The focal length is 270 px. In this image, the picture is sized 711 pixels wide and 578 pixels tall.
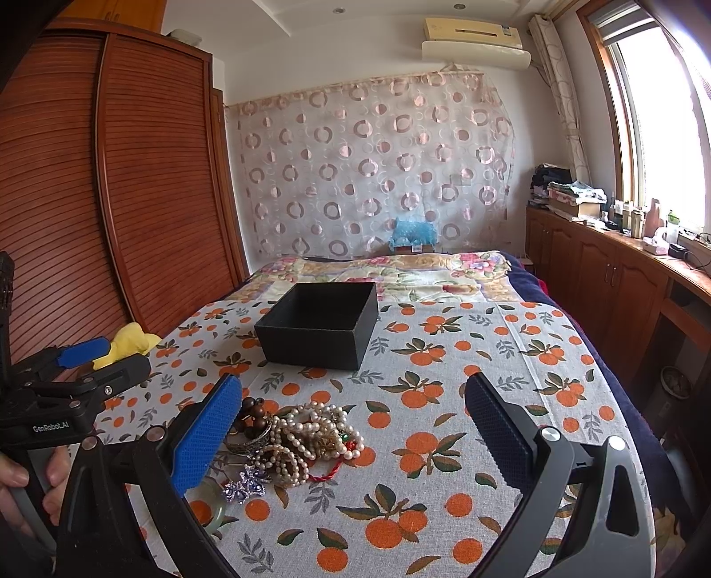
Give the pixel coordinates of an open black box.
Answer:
(319, 324)

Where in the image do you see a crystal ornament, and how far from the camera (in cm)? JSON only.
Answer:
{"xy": [244, 482], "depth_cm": 18.3}

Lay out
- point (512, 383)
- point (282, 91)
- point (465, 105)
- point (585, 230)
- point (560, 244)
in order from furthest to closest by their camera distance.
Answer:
point (282, 91) > point (465, 105) > point (560, 244) > point (585, 230) > point (512, 383)

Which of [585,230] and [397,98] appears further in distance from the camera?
[397,98]

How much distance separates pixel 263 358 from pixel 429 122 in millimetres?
2082

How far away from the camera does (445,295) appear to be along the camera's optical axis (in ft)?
3.529

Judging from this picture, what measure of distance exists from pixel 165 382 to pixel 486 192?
2213 mm

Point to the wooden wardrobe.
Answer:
[110,200]

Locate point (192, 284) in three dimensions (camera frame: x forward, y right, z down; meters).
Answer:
(1.093, -0.736, -0.071)

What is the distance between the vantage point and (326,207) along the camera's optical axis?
2.120 meters

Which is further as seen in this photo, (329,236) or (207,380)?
(329,236)

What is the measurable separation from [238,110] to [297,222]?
120.6 centimetres

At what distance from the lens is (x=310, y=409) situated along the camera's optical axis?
0.259 meters

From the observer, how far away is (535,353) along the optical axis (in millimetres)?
281

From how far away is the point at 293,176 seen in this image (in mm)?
2040

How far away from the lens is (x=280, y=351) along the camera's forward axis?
1.065ft

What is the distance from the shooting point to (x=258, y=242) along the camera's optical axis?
232.8 centimetres

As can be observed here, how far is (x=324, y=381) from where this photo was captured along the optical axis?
0.987ft

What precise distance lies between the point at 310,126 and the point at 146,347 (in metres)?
1.979

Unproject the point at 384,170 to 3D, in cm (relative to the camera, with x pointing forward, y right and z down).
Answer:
(193.7, 23.6, -99.8)
